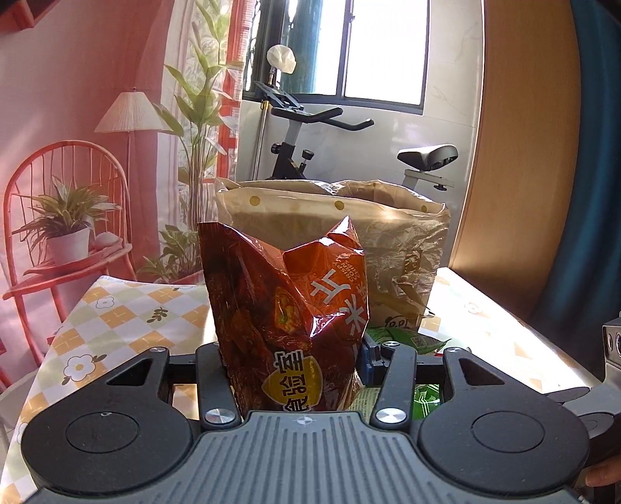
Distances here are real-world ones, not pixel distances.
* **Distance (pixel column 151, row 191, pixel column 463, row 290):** 92.7 centimetres
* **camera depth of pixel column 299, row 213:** 29.1 centimetres
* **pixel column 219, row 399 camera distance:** 6.7 centimetres
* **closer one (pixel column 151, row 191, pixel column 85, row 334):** Pixel column 85, row 334
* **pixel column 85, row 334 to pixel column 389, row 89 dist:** 160.6 centimetres
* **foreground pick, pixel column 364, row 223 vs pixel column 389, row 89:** Pixel column 364, row 223
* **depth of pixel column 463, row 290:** 62.7 centimetres
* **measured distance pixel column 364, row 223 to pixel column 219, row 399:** 26.9 centimetres
